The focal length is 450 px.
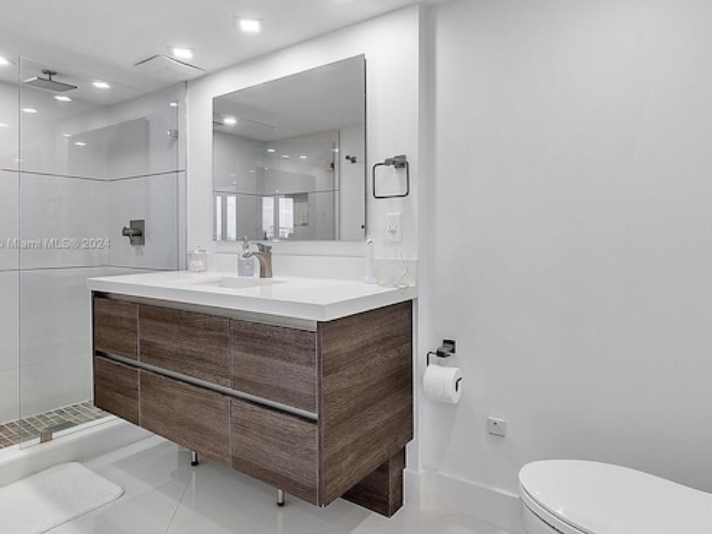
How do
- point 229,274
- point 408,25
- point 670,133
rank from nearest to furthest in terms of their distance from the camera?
point 670,133 → point 408,25 → point 229,274

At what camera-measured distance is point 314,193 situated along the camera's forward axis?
2229 millimetres

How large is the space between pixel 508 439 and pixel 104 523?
1.66 m

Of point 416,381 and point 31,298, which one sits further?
point 31,298

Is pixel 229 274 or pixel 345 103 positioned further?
pixel 229 274

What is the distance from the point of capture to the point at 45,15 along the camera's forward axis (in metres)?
2.07

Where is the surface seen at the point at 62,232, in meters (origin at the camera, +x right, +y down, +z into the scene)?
(-1.69, -0.21, 2.75)

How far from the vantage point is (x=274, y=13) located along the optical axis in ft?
6.48

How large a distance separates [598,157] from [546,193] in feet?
0.71

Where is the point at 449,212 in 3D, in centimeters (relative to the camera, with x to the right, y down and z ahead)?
(40, -24, 188)

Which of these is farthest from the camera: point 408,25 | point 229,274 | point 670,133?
point 229,274

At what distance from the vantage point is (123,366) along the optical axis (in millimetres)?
2206

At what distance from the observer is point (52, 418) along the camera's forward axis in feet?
8.56

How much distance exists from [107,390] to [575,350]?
2139mm

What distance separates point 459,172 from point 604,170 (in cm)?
55

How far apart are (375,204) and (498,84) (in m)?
0.71

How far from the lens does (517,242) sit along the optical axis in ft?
5.64

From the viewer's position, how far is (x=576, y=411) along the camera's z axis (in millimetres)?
1617

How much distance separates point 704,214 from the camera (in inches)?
53.0

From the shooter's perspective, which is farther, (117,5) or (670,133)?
(117,5)

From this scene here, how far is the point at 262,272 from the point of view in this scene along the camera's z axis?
7.66 feet

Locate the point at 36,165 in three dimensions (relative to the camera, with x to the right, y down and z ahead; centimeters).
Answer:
(-177, -57, 264)

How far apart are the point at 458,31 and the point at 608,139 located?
0.77 metres
